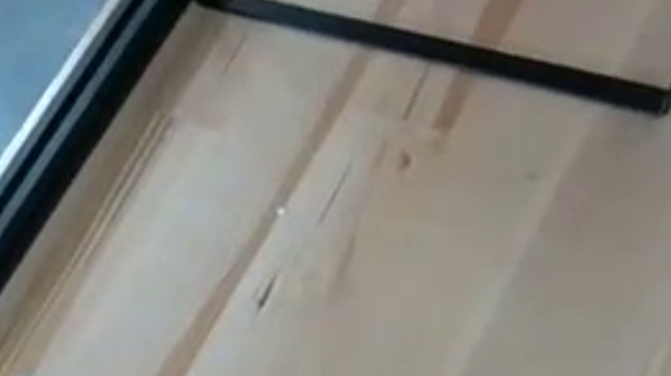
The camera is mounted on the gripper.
Does the spot at pixel (439, 21) lie beyond 48 cm of the camera? Answer yes or no.

No

what is distance of the spot at pixel (55, 344) to the camera
Give it in centimetres.

31.5 cm

Depth to the spot at pixel (295, 67), please. Give it in centimetres.

36.4 cm

what's the real distance the spot at pixel (295, 67) to the spot at pixel (211, 269)
Give it in centimetres.

9.8 cm

Estimate, in the real 3D scene, the distance from the spot at pixel (198, 164) to the spot at pixel (408, 80). Give it in centimetres.

9.0 cm

